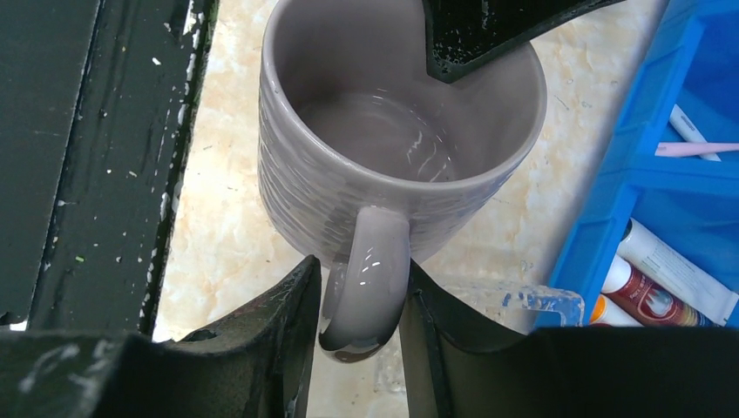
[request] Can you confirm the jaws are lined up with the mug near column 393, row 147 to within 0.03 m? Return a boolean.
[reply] true
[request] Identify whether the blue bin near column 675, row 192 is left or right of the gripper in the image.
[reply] Right.
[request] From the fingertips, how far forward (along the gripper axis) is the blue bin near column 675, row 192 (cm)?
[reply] 8.7 cm from the fingertips.
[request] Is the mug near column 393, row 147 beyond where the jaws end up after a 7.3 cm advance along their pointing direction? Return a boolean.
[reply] false
